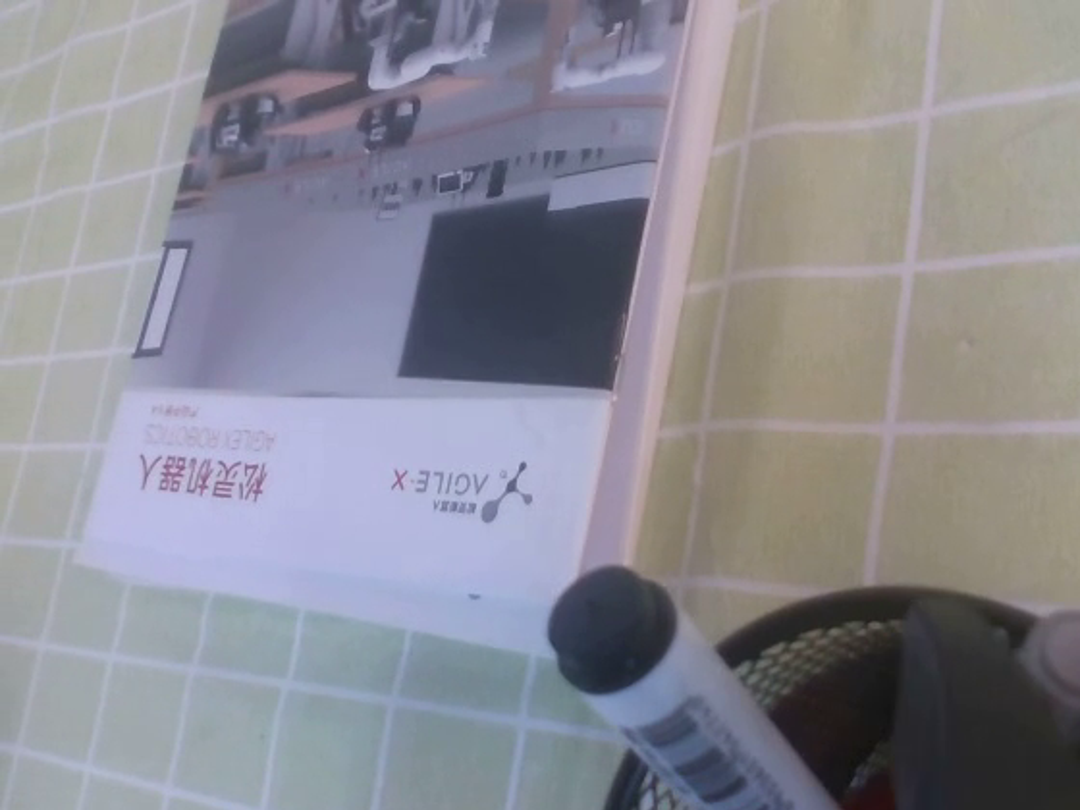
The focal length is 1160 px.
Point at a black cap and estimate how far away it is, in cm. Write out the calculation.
Location: (614, 618)
Opposite edges: (563, 675), (654, 584)
Span in the image = √((654 - 563)² + (675 - 584)²) = 129 px
Real span ≈ 1.5 cm
Depth = focal length × real span / span in the image = 1160 × 1.5 / 129 = 13.5 cm
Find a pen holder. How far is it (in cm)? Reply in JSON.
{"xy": [816, 660], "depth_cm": 17.3}
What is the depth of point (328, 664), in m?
0.358
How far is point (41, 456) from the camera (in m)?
0.490
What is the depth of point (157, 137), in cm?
49.9
